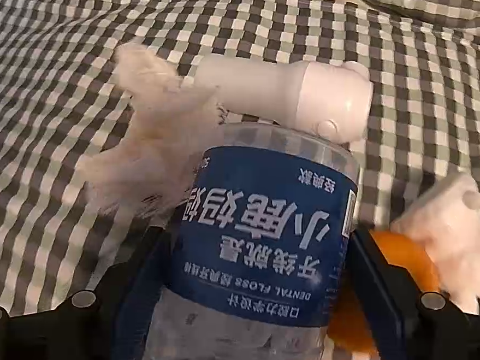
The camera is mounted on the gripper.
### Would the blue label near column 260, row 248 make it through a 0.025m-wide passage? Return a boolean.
False

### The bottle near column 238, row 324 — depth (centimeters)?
Maybe 8.5cm.

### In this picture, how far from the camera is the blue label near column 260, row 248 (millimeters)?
Roughly 90mm from the viewpoint.

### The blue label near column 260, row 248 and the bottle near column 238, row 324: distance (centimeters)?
2.3cm or so.

